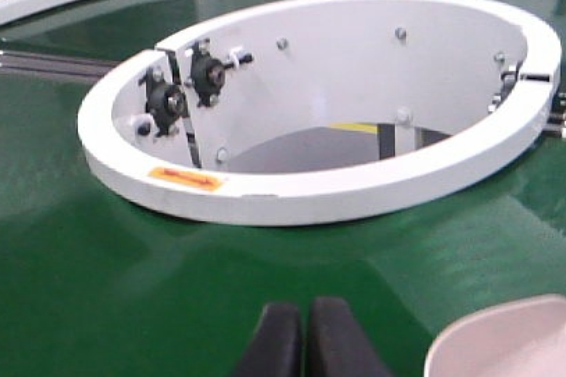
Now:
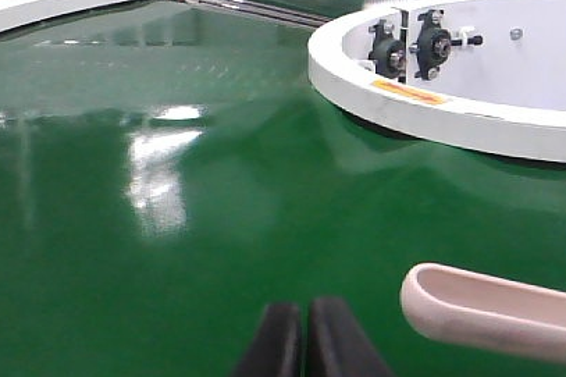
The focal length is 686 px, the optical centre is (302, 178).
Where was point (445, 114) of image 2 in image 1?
[224, 199]
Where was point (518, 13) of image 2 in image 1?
[279, 24]
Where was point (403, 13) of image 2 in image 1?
[170, 54]
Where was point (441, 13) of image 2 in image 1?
[207, 42]
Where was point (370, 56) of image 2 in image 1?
[147, 107]
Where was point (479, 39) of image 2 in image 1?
[249, 57]
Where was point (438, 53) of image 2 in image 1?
[214, 82]
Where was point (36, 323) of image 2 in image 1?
out of view
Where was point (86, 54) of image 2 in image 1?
out of view
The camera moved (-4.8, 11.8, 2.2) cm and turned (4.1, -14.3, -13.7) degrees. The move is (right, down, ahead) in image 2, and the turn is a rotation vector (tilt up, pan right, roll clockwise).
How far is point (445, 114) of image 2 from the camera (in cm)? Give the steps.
Match in image 1: (224, 199)
Lens distortion: small
With the camera's turn undone = (224, 199) rotated by (-4.1, 14.3, 13.7) degrees = (386, 250)
Shift in y = 250 - 114 = 136 px
Pixels from centre = 250 - 178 = 72 px
Depth = (focal length * move down - pixels from centre * move ahead) / shift = (686 * 11.8 - 72 * 2.2) / 136 = (8094.8 - 158.4) / 136 = 7936.4 / 136 = 58.4 cm
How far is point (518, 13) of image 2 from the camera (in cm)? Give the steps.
Match in image 1: (279, 24)
Lens distortion: small
With the camera's turn undone = (279, 24) rotated by (-4.1, 14.3, 13.7) degrees = (483, 91)
Shift in y = 91 - 13 = 78 px
Pixels from centre = 91 - 178 = -87 px
Depth = (focal length * move down - pixels from centre * move ahead) / shift = (686 * 11.8 - (-87) * 2.2) / 78 = (8094.8 - (-191.4)) / 78 = 8286.2 / 78 = 106.2 cm
